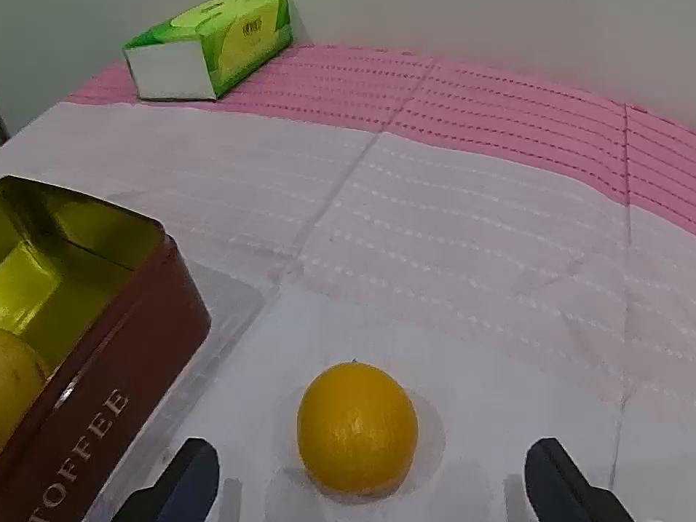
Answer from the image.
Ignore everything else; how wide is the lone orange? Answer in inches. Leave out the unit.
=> 1.4
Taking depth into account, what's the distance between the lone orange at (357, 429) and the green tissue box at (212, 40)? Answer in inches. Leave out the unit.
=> 12.4
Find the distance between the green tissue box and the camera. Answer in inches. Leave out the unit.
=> 10.9
